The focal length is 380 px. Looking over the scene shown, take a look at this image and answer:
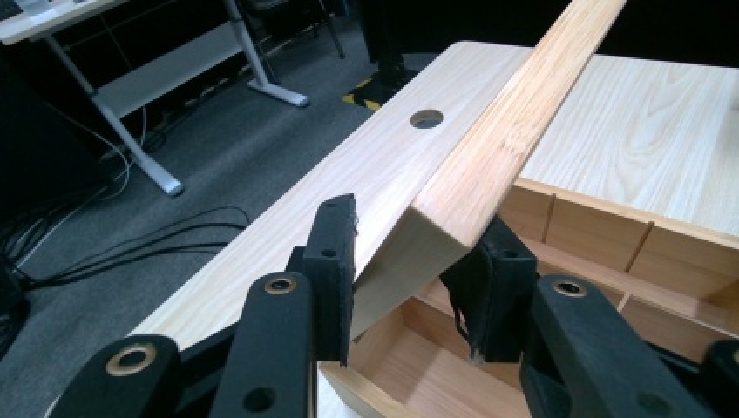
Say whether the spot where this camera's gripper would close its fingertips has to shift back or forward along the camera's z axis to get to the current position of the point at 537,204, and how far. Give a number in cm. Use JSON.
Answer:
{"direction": "forward", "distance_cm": 21.7}

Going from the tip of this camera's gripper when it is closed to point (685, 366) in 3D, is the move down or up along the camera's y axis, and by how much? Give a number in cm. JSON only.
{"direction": "down", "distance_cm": 1.9}

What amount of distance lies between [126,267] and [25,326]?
342 millimetres

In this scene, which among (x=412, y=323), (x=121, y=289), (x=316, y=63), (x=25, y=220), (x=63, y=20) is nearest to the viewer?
(x=412, y=323)

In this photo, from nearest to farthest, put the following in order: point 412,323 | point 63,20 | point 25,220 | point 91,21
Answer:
point 412,323 → point 63,20 → point 91,21 → point 25,220

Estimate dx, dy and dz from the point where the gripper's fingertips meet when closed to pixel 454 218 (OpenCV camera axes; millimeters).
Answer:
(5, -6, -46)

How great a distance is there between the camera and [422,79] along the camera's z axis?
648 mm

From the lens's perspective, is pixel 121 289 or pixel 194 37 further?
pixel 194 37

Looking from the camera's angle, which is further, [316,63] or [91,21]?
[316,63]

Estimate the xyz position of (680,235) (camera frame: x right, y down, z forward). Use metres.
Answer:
(0.225, 0.019, 0.272)

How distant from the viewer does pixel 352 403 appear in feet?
0.90

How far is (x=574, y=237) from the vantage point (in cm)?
33.1

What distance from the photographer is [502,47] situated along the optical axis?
671mm

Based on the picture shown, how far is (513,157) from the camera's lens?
74mm

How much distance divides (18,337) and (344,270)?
168.4cm

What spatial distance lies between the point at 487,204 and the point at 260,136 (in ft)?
6.14

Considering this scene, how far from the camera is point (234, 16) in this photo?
1.88 meters

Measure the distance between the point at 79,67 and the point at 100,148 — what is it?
0.42 metres

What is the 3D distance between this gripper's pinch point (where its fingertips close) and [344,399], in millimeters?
230

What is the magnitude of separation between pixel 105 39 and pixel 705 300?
2.04 metres

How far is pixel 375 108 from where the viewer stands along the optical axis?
5.926ft

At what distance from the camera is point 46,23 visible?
1.07 m

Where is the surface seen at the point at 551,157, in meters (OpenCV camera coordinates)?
(0.218, -0.062, 0.453)

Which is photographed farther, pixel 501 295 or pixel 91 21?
pixel 91 21

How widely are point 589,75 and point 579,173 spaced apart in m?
0.22

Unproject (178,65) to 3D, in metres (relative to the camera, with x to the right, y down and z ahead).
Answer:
(-0.915, -0.691, 1.800)

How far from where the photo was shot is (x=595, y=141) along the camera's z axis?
45.8 cm
